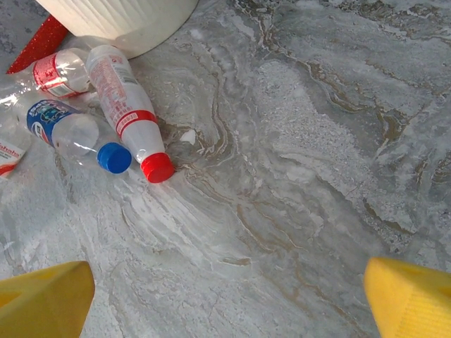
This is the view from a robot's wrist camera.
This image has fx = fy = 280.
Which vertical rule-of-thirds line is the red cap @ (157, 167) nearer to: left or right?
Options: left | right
left
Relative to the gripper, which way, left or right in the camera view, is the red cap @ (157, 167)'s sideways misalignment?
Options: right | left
left
